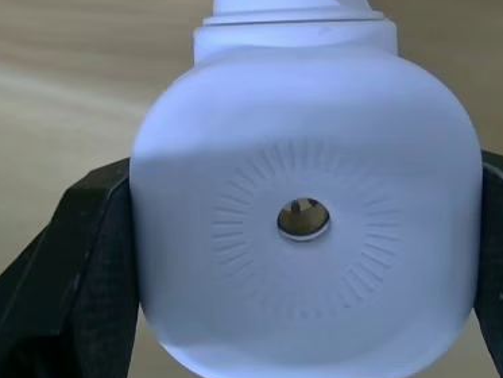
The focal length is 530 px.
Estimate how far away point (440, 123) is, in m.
0.079
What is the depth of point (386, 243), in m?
0.082
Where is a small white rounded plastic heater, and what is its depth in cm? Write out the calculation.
Position in the image: (305, 222)
Opposite edges: (142, 124), (471, 124)
Apparent size = 471 - 142 = 329 px
Real size ~ 5.1 cm
Depth = focal length * real size / apparent size = 530 * 5.1 / 329 = 8.2 cm
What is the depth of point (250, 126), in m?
0.079
